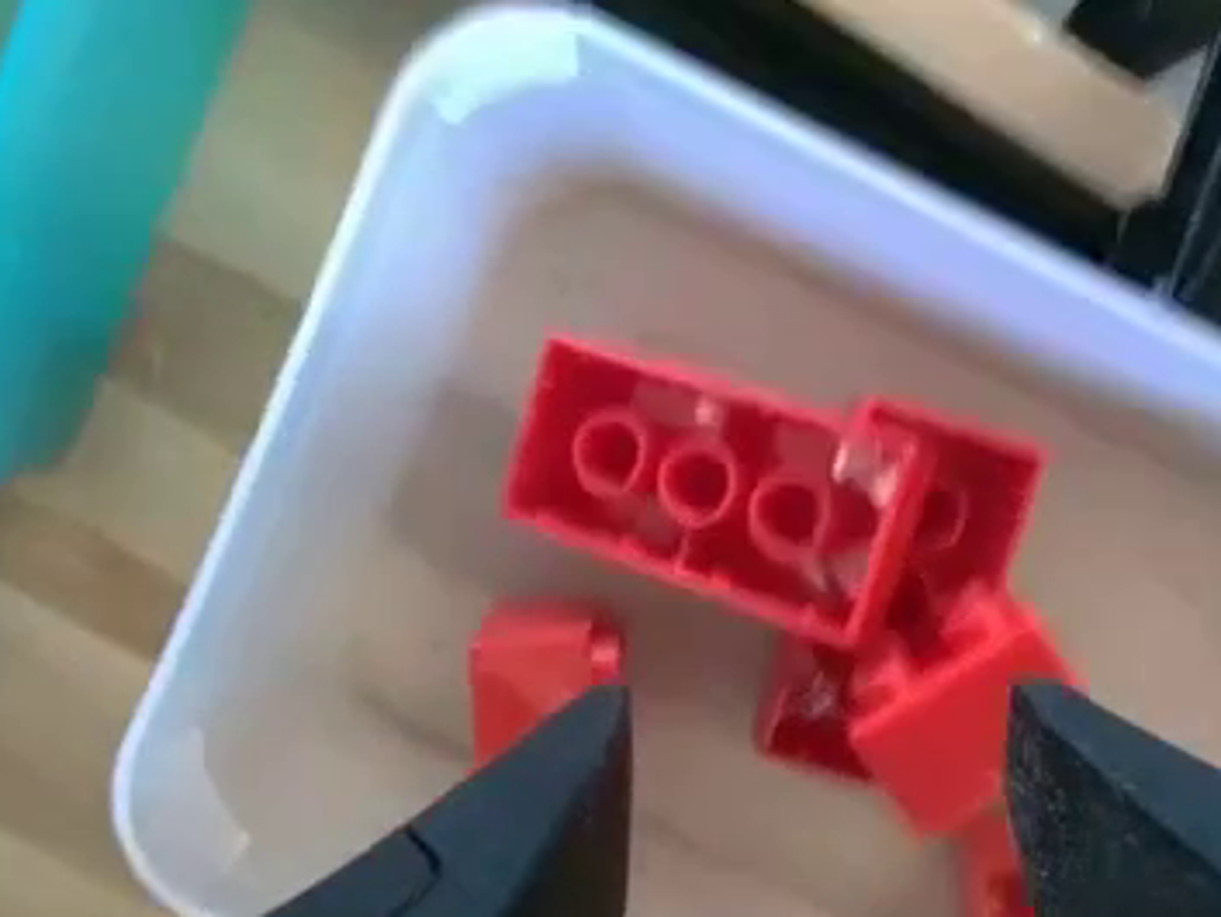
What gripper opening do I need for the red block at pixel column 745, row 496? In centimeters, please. I'd put it at 3.2 cm.
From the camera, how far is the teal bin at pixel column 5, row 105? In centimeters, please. It's about 13.5 cm away.
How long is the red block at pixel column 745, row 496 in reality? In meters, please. Roughly 0.067 m at its longest.
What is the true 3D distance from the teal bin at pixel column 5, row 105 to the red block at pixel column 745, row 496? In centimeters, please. roughly 11.0 cm
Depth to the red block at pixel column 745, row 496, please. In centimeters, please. Estimated at 17.7 cm.
